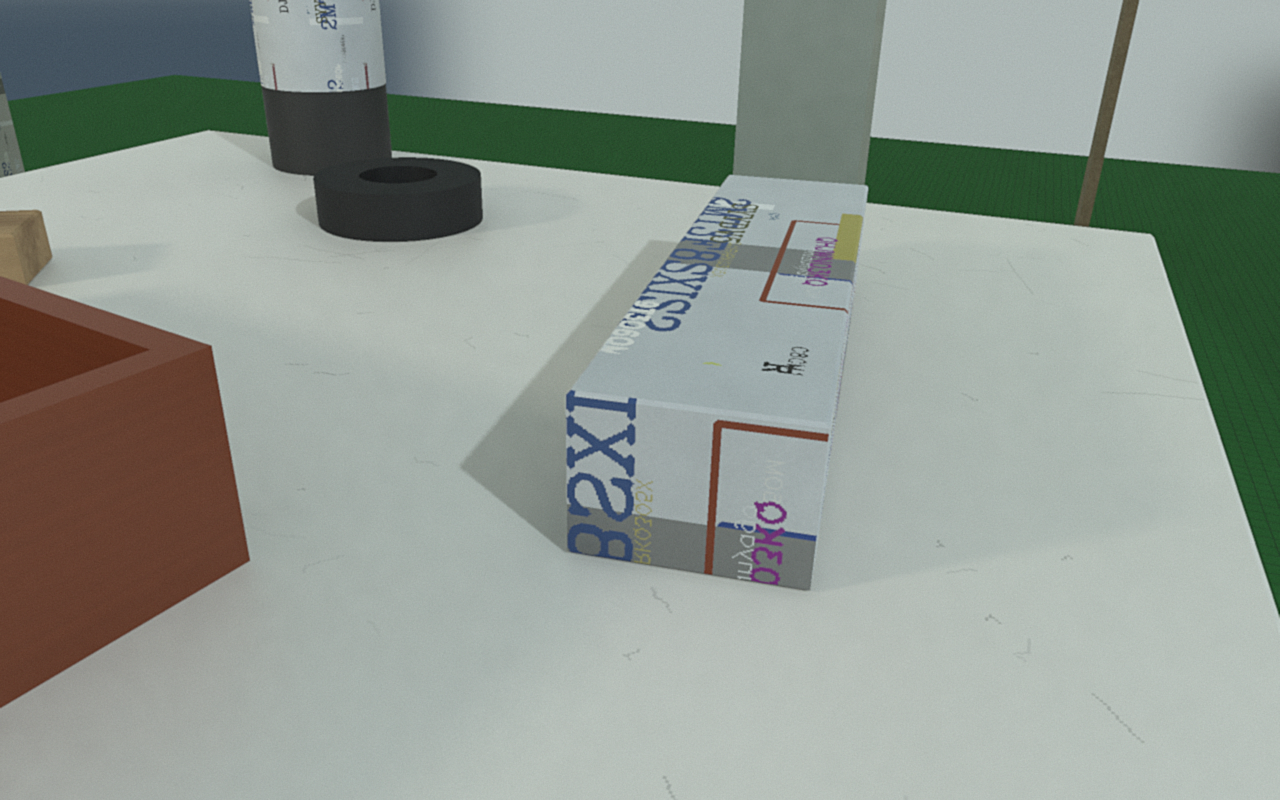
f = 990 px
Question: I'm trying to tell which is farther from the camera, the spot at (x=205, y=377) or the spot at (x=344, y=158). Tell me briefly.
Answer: The spot at (x=344, y=158) is further.

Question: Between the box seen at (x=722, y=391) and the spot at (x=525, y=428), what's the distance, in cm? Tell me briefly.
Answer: Best guess: 7.8cm.

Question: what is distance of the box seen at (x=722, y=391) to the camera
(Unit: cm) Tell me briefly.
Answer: About 18.4cm from the camera.

